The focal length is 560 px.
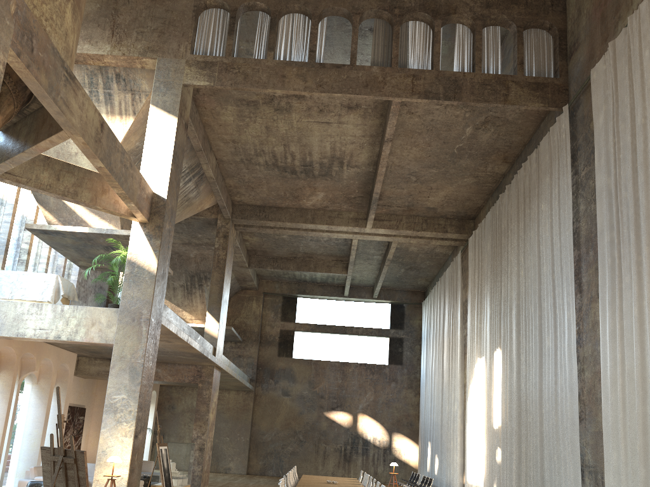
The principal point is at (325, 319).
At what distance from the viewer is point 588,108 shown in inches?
415

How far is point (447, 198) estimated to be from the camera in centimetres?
1723

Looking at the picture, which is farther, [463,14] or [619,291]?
[463,14]

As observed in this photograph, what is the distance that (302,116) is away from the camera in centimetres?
1341

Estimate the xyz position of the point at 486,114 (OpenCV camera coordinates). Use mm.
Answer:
(3714, -4704, 12825)

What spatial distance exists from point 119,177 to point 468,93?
7154mm

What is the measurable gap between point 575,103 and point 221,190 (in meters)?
9.91

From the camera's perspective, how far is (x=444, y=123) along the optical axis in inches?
524

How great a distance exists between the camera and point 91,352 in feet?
54.2

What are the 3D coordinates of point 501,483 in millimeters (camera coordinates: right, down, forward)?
(4259, 3971, 13441)

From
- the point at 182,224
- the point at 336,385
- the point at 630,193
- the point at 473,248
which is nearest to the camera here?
the point at 630,193

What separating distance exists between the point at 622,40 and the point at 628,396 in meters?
5.78

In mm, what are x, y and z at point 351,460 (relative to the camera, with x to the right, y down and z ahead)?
(1268, 6643, 26220)

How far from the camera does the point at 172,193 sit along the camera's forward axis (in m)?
11.4

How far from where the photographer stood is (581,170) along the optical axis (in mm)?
10666

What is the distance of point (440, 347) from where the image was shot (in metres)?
22.1

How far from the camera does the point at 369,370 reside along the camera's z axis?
2712 cm

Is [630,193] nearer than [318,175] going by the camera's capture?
Yes

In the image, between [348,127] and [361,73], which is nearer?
[361,73]

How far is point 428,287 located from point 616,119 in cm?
1794

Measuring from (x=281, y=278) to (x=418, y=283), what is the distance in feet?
21.6

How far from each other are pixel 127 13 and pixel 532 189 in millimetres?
9698

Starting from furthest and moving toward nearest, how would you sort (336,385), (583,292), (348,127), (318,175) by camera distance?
(336,385)
(318,175)
(348,127)
(583,292)
